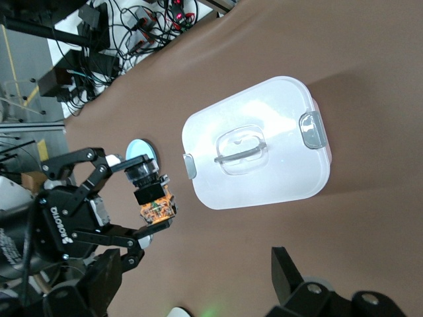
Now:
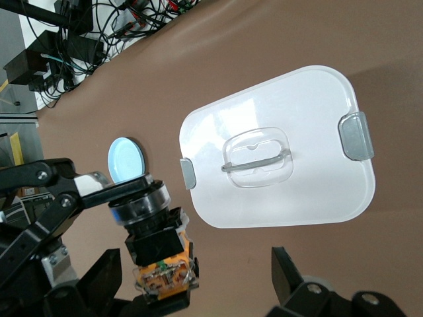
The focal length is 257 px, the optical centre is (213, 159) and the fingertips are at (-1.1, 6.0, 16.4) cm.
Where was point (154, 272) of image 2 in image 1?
[149, 208]
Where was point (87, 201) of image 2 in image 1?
[113, 169]
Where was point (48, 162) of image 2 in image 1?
[92, 148]
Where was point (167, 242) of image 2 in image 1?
[156, 190]
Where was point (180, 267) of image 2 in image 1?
[164, 205]
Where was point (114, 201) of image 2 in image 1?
[127, 168]
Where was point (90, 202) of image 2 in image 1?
[114, 169]
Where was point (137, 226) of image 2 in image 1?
[139, 182]
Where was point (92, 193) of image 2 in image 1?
[115, 164]
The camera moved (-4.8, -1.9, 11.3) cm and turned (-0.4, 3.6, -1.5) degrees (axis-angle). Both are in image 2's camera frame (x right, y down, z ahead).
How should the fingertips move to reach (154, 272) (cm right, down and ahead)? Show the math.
Match in image 1: (149, 208)
Lens distortion: small
Corrected for the turn = (149, 208) rotated by (0.4, -3.6, 1.5) degrees = (130, 205)
Disparity in y = 205 - 272 = -67 px
Pixels from centre = 205 - 159 = 46 px
Depth = (focal length × move down - pixels from centre × move ahead) / disparity = (257 × (-1.9) - 46 × 11.3) / (-67) = (-488.3 - 519.8) / (-67) = -1008.1 / (-67) = 15.0 cm
Right of the camera = (x - centre x) × depth / focal length = (154 - 213) × 15.0 / 257 = -3.4 cm
Down from the camera = (y - centre y) × depth / focal length = (272 - 159) × 15.0 / 257 = 6.6 cm
From the fingertips = (right, down, depth) - fingertips = (-3.4, 6.6, 15.0) - (-1.1, 6.0, 16.4) = (-2.3, 0.6, -1.4) cm
Between the fingers? maybe
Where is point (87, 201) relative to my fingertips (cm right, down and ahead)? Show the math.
Match in image 1: (113, 169)
Lens distortion: small
Corrected for the turn = (113, 169) rotated by (0.4, -3.6, 1.5) degrees = (94, 165)
Disparity in y = 165 - 201 = -36 px
Pixels from centre = 165 - 159 = 6 px
Depth = (focal length × move down - pixels from centre × move ahead) / disparity = (257 × (-1.9) - 6 × 11.3) / (-36) = (-488.3 - 67.8) / (-36) = -556.1 / (-36) = 15.4 cm
Right of the camera = (x - centre x) × depth / focal length = (87 - 213) × 15.4 / 257 = -7.6 cm
Down from the camera = (y - centre y) × depth / focal length = (201 - 159) × 15.4 / 257 = 2.5 cm
From the fingertips = (right, down, depth) - fingertips = (-7.6, 2.5, 15.4) - (-1.1, 6.0, 16.4) = (-6.5, -3.5, -1.0) cm
Between the fingers? no
